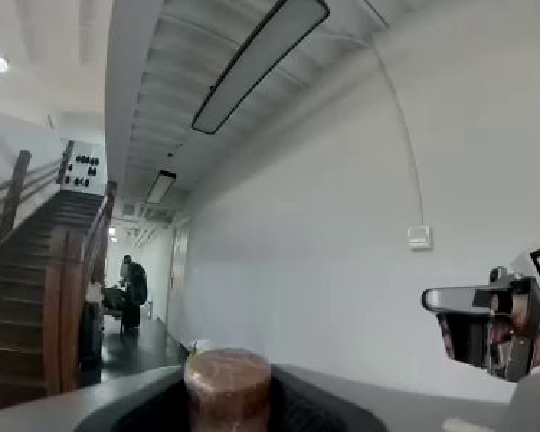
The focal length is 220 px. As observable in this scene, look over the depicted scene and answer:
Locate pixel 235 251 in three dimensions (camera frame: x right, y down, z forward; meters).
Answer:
(-0.330, 0.337, 2.056)

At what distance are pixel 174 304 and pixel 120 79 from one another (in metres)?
3.452

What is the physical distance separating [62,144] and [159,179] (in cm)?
369.1

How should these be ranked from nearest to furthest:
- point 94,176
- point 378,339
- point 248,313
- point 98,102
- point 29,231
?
1. point 378,339
2. point 248,313
3. point 29,231
4. point 98,102
5. point 94,176

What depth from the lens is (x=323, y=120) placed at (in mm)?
1498

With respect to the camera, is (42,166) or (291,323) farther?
(42,166)

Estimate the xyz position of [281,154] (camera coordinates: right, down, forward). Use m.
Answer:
(0.098, -0.497, 1.795)

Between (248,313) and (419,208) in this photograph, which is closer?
(419,208)

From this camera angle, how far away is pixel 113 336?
258.4 cm

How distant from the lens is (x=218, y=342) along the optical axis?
1918 mm

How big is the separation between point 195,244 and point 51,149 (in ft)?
12.087

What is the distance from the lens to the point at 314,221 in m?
1.360

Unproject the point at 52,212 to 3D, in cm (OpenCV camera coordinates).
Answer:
(-381.5, -26.8, 275.6)

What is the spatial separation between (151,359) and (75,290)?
2.087 metres

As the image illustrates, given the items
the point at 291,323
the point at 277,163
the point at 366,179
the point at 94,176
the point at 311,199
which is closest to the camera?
the point at 366,179

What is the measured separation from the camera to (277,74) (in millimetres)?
1586

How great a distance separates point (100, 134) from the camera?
16.826ft

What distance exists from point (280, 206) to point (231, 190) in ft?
3.019

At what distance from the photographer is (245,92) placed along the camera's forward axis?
132.0 centimetres

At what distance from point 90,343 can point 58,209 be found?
2.909 metres

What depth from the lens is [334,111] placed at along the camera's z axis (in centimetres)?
142.6

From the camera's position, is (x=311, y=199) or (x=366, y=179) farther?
(x=311, y=199)

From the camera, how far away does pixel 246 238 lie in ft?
6.354
